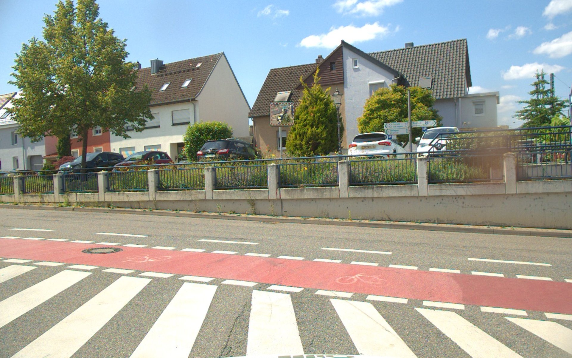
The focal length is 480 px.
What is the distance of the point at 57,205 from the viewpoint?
809 inches

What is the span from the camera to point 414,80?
35910mm

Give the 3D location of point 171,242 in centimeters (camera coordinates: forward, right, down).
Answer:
(1064, -263, 140)

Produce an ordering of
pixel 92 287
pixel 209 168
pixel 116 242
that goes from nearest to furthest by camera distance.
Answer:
pixel 92 287 < pixel 116 242 < pixel 209 168

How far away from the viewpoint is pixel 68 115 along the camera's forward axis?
22.4 metres

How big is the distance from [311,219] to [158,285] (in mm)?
9787

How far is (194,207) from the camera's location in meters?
18.2

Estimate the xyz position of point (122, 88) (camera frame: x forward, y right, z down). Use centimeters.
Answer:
(2241, -782, -387)

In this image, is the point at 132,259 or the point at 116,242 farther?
the point at 116,242

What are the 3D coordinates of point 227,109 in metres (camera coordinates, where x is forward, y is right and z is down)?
(48.39, -6.35, -6.37)

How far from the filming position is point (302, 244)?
35.7 feet

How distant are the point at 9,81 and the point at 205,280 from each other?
19.9 metres

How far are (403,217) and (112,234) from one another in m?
8.87

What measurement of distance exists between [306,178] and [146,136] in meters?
34.1

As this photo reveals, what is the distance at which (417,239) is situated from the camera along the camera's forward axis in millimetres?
12215

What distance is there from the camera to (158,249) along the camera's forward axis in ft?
31.7

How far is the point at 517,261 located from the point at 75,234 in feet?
32.9

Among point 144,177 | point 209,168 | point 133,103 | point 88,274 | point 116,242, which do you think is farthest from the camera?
point 133,103

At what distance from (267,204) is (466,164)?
6876 mm

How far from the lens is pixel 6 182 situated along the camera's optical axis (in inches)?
992

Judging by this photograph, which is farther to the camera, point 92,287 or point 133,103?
point 133,103

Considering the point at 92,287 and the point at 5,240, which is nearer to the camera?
the point at 92,287

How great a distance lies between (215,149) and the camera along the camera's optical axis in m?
21.2
